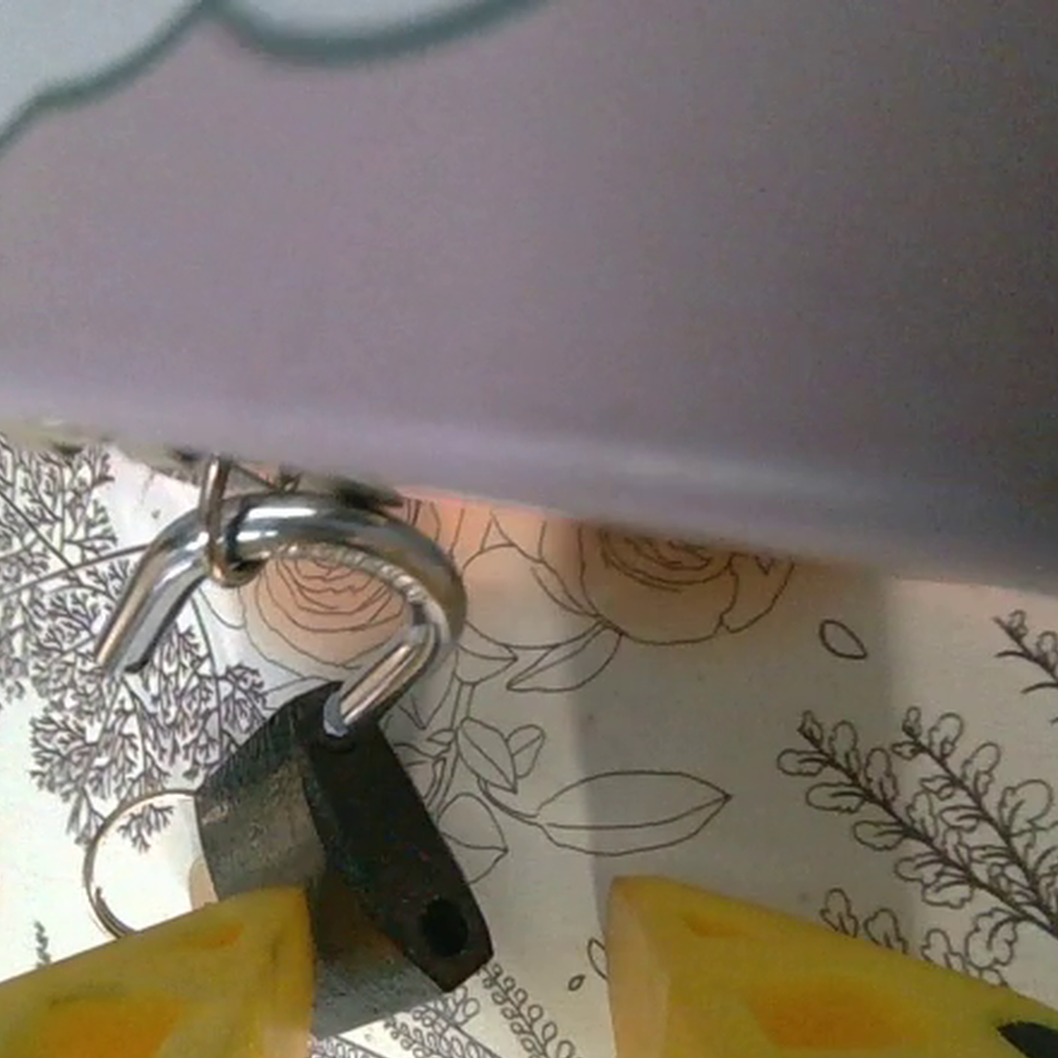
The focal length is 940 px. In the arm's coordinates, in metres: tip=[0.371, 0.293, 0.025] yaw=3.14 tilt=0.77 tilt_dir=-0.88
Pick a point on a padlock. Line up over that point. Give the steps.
Padlock: at (334, 840)
Where the gripper would land: (478, 924)
Offset right in the image ≈ -0.013 m
Offset up in the image ≈ 0.009 m
Image right, in the arm's axes = (cos(yaw), sin(yaw)) = (cos(3.14), sin(3.14)) = (-1.000, 0.002)
Image up, in the arm's axes = (-sin(yaw), cos(yaw)) = (-0.002, -1.000)
Move = offset right · image right + offset up · image up = -0.013 · (-1.000, 0.002) + 0.009 · (-0.002, -1.000) = (0.013, -0.009) m
Goal = tip + move = (0.371, 0.293) + (0.013, -0.009) = (0.384, 0.284) m
Length of the move = √(0.013² + (-0.009)²) = 0.016 m
Lined up before the move (within 0.02 m)? 0.016 < 0.02, so yes
